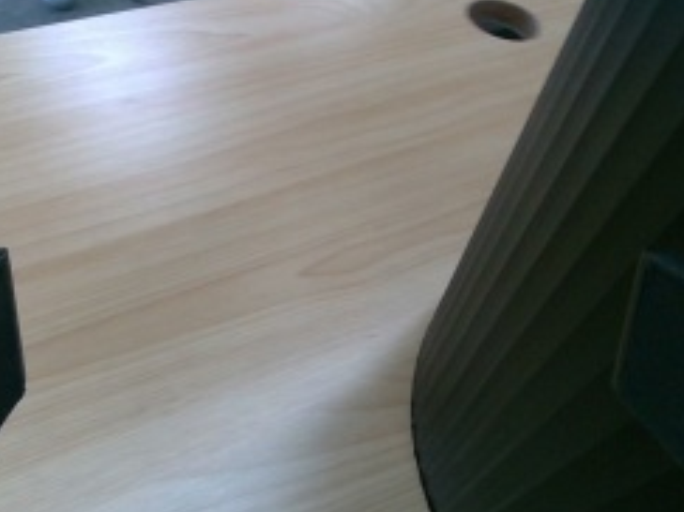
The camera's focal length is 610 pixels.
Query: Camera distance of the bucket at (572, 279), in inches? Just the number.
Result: 5
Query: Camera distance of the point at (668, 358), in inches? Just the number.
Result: 3
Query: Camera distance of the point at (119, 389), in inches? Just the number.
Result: 8
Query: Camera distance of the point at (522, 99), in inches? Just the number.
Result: 14
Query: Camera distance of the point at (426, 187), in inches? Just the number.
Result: 12
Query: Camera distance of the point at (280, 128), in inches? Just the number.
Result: 12
